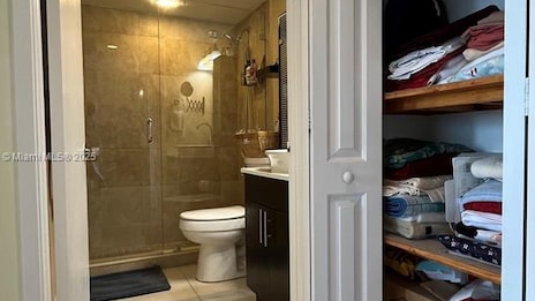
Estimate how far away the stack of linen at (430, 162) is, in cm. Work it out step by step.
Edge pixels: (383, 151), (469, 151)
Physical span ≈ 36.3 cm
Apparent span = 469 - 383 = 86 px
Focal length ≈ 380 px
Distance = focal length · physical span / apparent span = 380 · 36.3 / 86 = 160.4 cm
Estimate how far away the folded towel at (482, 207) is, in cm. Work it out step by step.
Edge pixels: (462, 206), (502, 208)
Physical span ≈ 12.5 cm
Apparent span = √((502 - 462)² + (208 - 206)²) = 40 px
Distance = focal length · physical span / apparent span = 380 · 12.5 / 40 = 118.8 cm
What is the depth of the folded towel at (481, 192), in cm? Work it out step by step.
Edge pixels: (460, 197), (502, 196)
Physical span ≈ 13.7 cm
Apparent span = √((502 - 460)² + (197 - 196)²) = 42 px
Distance = focal length · physical span / apparent span = 380 · 13.7 / 42 = 124.0 cm
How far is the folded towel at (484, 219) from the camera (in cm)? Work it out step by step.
Edge pixels: (461, 217), (502, 223)
Physical span ≈ 13.1 cm
Apparent span = √((502 - 461)² + (223 - 217)²) = 41 px
Distance = focal length · physical span / apparent span = 380 · 13.1 / 41 = 121.4 cm
